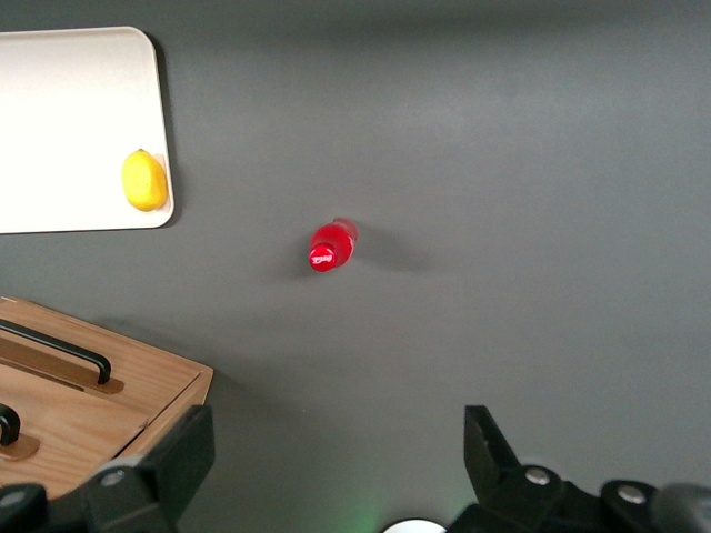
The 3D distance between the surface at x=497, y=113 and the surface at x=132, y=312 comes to 24.0 in.
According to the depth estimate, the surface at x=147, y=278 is 25.3 in from the camera.
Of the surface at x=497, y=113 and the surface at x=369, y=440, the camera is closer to the surface at x=497, y=113.
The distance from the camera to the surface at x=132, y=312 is 25.8 in.
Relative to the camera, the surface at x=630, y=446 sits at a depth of 26.7 in.
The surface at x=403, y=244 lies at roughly 24.5 in from the camera.
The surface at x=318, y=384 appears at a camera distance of 26.4 in.
